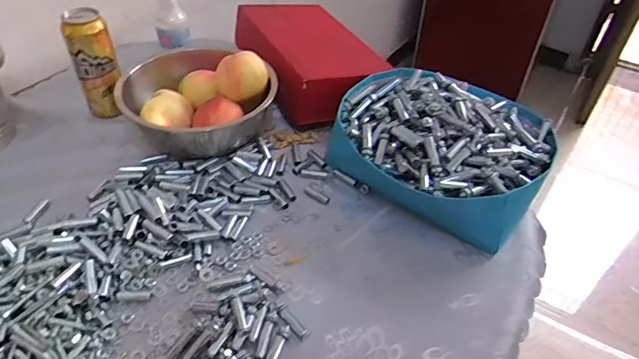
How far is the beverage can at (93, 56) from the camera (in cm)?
73.4
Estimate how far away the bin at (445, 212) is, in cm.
67.2
